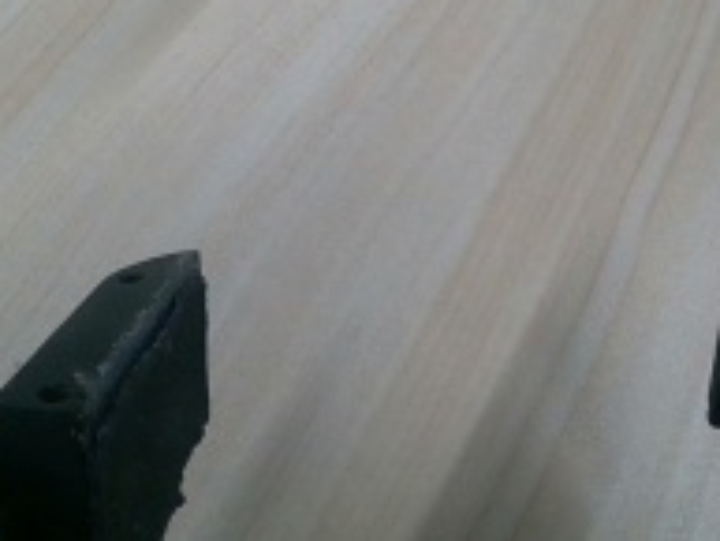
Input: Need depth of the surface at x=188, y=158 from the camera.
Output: The depth is 0.147 metres.
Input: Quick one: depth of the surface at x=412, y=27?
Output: Its depth is about 0.160 metres.
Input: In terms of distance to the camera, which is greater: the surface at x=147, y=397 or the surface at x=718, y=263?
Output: The farther one is the surface at x=718, y=263.
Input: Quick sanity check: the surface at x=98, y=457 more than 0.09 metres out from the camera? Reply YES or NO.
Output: NO
